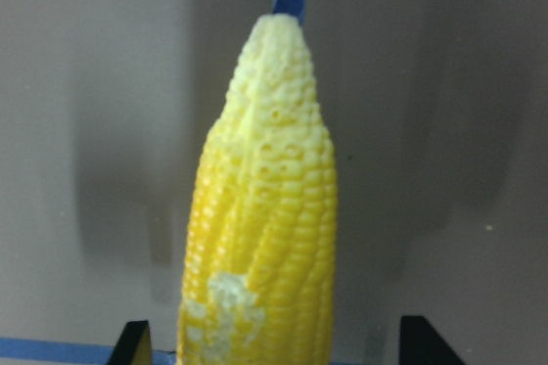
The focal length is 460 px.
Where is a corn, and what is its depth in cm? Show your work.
Location: (255, 314)
Edges: (192, 206), (335, 216)
Span in the image = sqrt((335 - 192)**2 + (216 - 206)**2) = 143 px
Physical span ~ 3.9 cm
Distance from the camera = focal length * physical span / span in the image = 460 * 3.9 / 143 = 12.5 cm
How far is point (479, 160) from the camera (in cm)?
15.6
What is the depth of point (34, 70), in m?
0.14
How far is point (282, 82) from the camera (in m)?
0.12
